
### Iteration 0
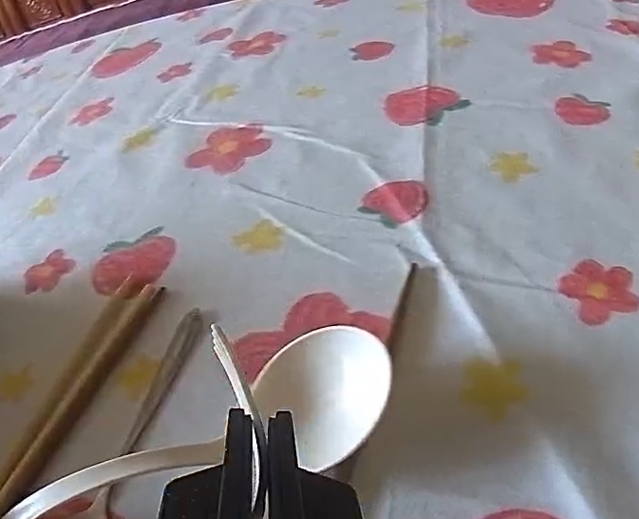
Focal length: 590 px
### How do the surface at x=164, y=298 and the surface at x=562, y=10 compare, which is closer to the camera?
The surface at x=164, y=298


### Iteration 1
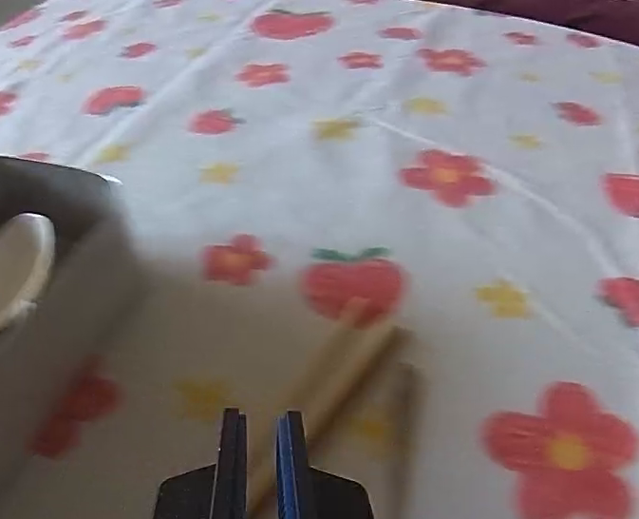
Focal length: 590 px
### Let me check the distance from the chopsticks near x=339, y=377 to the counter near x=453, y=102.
0.253 meters

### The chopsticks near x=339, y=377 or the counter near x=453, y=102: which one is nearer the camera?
The chopsticks

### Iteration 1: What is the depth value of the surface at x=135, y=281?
0.263 meters


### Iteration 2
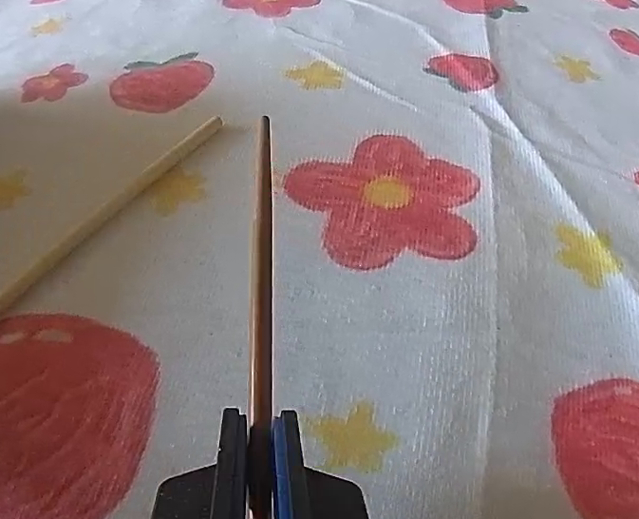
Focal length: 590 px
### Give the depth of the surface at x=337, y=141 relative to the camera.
0.226 meters

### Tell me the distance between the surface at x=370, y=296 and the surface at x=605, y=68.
0.204 meters

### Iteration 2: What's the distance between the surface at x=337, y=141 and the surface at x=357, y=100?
0.031 meters

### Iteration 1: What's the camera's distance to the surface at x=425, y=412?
0.226 meters

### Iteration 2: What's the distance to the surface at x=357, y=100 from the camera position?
0.245 meters

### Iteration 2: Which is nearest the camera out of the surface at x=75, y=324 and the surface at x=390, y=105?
The surface at x=75, y=324

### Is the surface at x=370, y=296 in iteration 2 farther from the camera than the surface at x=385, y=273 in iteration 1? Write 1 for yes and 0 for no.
0

